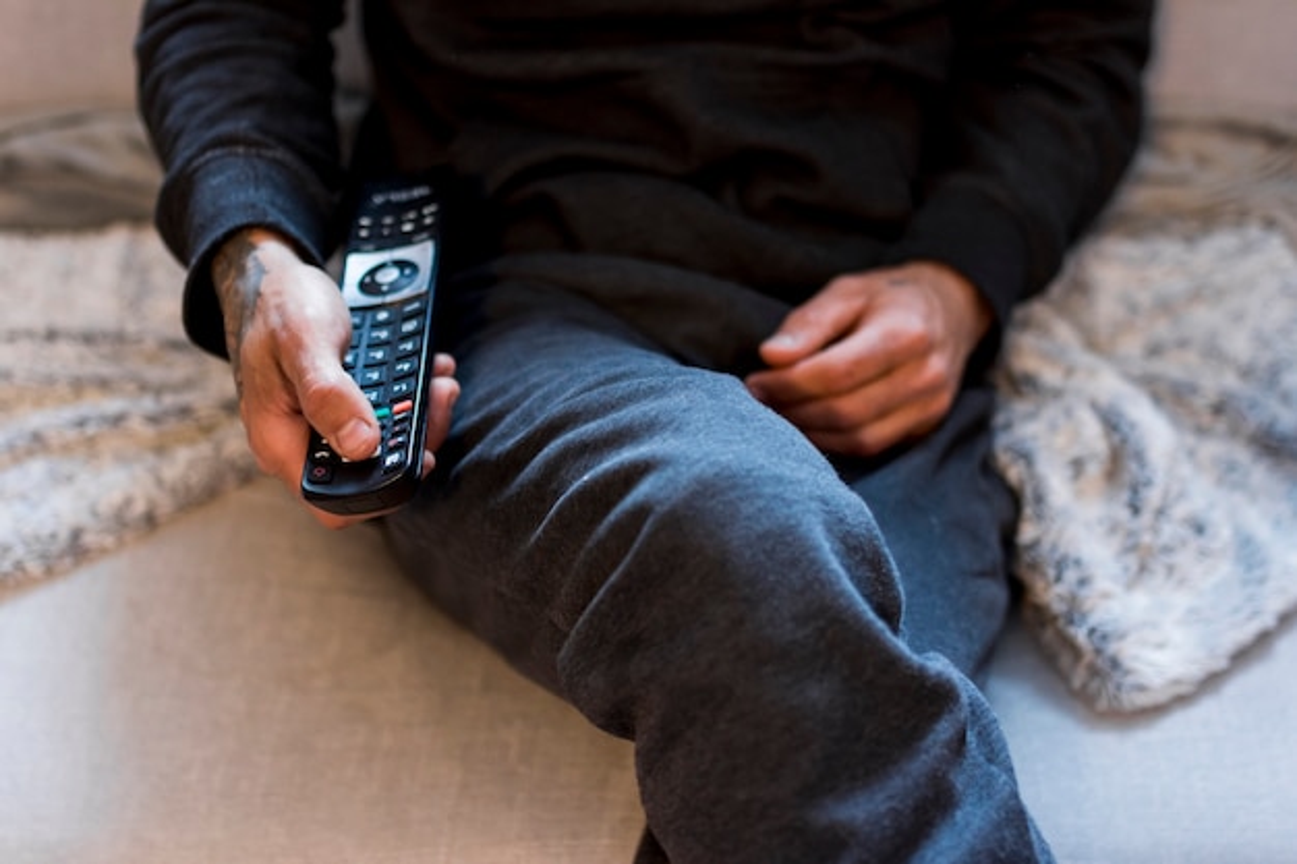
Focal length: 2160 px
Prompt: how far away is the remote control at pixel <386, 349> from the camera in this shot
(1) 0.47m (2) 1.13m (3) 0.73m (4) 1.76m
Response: 2

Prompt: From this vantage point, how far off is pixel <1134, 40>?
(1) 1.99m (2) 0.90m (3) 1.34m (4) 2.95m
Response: 3

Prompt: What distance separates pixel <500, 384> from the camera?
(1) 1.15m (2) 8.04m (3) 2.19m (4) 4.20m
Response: 1

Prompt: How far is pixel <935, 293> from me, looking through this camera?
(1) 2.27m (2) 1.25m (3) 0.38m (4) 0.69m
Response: 2

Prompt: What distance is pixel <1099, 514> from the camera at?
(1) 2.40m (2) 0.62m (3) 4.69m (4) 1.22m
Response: 4

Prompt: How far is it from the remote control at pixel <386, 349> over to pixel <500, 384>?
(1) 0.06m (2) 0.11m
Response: 1

